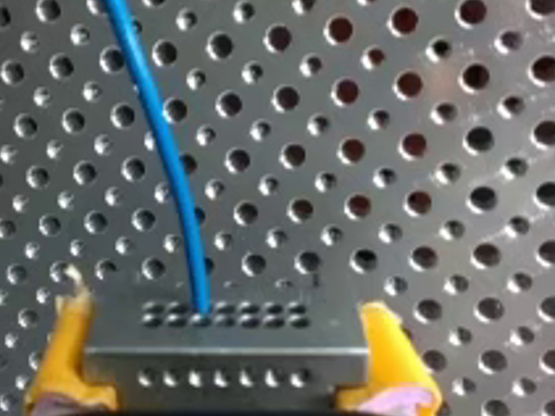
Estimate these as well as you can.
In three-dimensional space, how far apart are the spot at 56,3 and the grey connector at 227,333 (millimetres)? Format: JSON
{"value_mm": 200}
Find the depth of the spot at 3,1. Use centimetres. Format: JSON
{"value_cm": 27.6}
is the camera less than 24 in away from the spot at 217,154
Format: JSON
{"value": true}
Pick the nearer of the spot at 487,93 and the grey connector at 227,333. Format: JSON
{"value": "grey connector at 227,333"}
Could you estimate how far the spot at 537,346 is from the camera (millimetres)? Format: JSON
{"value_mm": 282}
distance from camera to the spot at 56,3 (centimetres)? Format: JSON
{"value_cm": 27.6}
